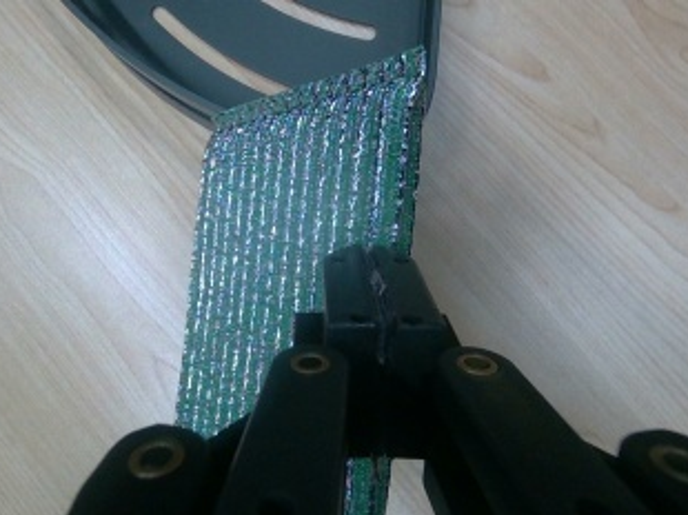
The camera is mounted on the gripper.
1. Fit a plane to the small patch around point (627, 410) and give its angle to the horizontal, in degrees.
0°.
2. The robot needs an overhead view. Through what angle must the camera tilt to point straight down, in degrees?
5°.
